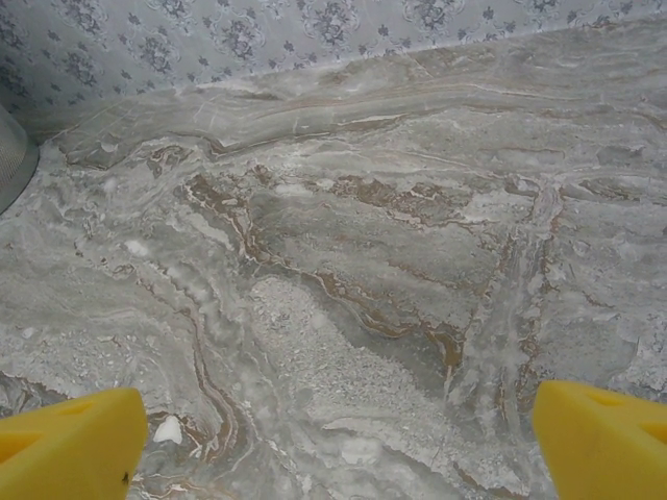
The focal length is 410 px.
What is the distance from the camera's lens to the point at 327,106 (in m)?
0.44

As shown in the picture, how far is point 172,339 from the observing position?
31.8cm

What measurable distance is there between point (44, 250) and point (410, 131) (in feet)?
1.26

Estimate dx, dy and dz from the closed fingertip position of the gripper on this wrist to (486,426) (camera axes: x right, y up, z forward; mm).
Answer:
(88, -68, 145)

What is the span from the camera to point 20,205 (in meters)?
0.46

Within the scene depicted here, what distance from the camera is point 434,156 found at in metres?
0.36

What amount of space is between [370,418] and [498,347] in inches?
3.70

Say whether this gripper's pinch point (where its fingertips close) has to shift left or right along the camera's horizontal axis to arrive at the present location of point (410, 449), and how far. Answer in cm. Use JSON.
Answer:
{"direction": "right", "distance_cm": 4.4}

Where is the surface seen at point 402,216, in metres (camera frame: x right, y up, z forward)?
(0.056, 0.028, 0.335)

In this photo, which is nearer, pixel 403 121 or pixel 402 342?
pixel 402 342

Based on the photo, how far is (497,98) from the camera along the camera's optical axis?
388 millimetres

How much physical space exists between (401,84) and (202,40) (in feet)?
0.84

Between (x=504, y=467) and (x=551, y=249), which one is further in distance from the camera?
(x=551, y=249)

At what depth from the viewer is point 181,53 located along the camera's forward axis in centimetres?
51.2

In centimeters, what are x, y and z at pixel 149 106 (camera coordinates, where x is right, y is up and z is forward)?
(-23.6, 18.3, 51.4)

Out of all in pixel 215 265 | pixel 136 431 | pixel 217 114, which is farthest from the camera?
pixel 217 114

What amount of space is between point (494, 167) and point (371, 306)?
16.3cm

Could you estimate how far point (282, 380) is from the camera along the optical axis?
11.02 inches

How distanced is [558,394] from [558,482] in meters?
0.02

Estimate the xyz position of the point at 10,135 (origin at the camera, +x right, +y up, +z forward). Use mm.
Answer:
(-378, 134, 470)

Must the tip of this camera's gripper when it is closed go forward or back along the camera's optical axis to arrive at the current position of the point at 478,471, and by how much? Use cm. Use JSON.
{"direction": "forward", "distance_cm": 13.3}

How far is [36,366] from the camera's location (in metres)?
0.33

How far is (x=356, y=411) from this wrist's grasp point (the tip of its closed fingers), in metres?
0.18

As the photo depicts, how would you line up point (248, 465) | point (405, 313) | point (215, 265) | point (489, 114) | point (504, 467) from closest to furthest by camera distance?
1. point (504, 467)
2. point (248, 465)
3. point (405, 313)
4. point (215, 265)
5. point (489, 114)

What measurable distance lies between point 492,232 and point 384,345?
0.395ft

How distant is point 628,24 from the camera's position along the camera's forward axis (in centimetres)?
40.6

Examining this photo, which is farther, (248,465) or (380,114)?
(380,114)
